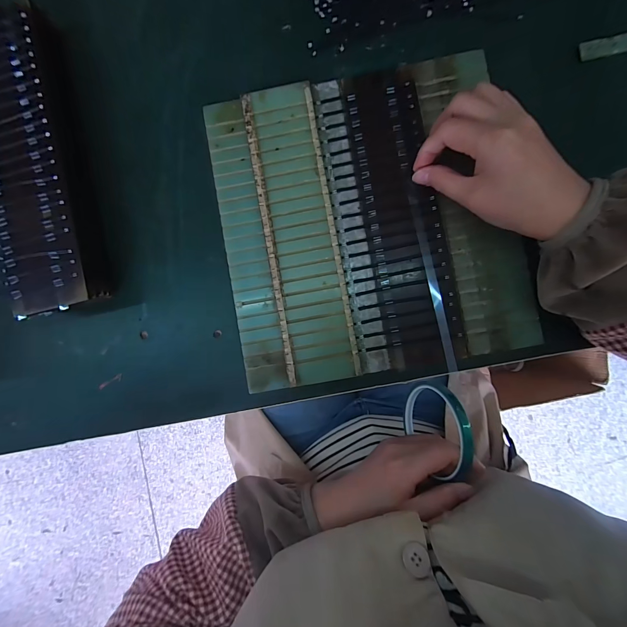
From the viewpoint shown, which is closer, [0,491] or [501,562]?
[501,562]

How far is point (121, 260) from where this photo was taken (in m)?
0.286

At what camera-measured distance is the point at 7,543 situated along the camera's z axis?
3.400 feet

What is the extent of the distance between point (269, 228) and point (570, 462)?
1261 millimetres

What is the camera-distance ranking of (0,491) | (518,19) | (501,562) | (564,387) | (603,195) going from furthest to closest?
1. (0,491)
2. (564,387)
3. (518,19)
4. (603,195)
5. (501,562)

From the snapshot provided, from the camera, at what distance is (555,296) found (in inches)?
9.33

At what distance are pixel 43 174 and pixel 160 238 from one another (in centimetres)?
9.8

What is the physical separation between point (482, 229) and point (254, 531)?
0.330m

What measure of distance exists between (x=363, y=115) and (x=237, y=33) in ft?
0.485

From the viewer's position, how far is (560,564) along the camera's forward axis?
0.557 feet

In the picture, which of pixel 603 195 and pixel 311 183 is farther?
pixel 311 183

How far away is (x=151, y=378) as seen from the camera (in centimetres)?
28.4

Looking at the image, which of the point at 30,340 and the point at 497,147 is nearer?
the point at 497,147

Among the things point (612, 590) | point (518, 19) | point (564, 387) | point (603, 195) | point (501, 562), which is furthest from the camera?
point (564, 387)

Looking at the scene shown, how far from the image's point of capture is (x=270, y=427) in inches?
16.23

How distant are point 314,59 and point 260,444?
0.439 metres

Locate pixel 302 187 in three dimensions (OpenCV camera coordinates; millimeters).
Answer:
(-10, -113, 276)

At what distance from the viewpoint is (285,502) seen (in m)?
0.275

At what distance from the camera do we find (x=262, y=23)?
291 millimetres

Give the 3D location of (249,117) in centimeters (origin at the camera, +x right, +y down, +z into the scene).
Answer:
(-5.8, -17.7, 27.8)

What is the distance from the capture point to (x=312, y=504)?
0.277 meters

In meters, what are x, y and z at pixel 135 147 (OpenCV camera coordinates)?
(-0.169, -0.158, 0.292)

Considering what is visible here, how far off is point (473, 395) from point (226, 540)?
341mm
